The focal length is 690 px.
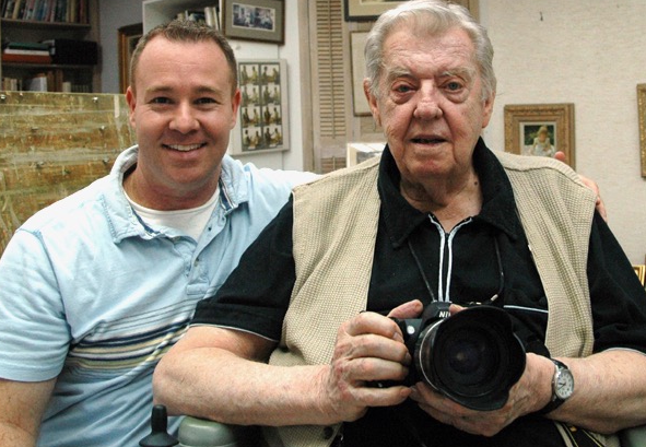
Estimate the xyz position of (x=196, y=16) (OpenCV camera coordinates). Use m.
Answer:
(-0.85, -1.38, 4.58)

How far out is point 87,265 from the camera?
1.50 meters

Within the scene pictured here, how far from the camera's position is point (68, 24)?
5859 millimetres

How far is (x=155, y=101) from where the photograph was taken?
5.28 feet

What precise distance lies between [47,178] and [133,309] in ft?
3.28

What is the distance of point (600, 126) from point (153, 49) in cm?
281

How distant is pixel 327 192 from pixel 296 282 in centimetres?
23

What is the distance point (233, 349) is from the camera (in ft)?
4.74

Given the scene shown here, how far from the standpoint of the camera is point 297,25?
4.37 metres

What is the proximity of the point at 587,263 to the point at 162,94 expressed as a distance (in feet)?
3.32

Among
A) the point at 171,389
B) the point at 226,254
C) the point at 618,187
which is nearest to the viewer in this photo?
the point at 171,389

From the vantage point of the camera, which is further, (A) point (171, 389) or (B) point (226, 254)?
(B) point (226, 254)

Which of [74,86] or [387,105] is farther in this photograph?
[74,86]

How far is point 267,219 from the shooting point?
1725 mm

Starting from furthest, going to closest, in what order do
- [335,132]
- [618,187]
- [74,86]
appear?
[74,86], [335,132], [618,187]

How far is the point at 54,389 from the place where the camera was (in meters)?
1.56

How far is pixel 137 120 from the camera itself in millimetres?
1627

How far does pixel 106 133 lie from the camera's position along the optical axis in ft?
7.99

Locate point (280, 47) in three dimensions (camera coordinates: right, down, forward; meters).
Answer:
(-0.28, -1.14, 4.45)

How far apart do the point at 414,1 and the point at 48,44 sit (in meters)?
4.96

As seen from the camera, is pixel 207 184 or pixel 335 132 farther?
pixel 335 132

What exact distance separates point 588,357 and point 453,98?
1.94ft

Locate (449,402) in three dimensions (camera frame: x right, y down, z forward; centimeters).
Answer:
(21, 30, 115)
